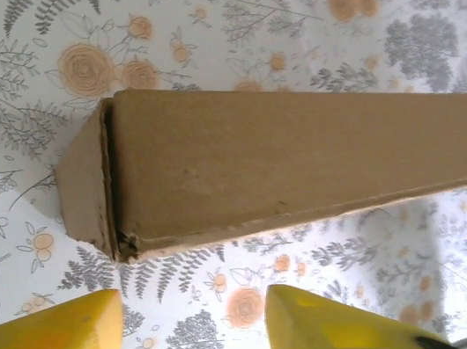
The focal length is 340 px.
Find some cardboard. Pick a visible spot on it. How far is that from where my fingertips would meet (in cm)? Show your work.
Where the fingertips would meet: pixel (194, 304), depth ≈ 9.4 cm
Cardboard: pixel (168, 171), depth ≈ 10.4 cm
Forward = object depth − fingertip depth = 10.4 − 9.4 = 1.0 cm
Right of the fingertips ≈ -0.8 cm
Down from the fingertips ≈ -3.7 cm
Straight-line distance = √(forward² + right² + down²) = √(1.0² + (-0.8)² + (-3.7)²) = 3.9 cm
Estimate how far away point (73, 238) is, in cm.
24.6
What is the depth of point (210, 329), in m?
0.309
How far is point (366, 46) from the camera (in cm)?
38.8
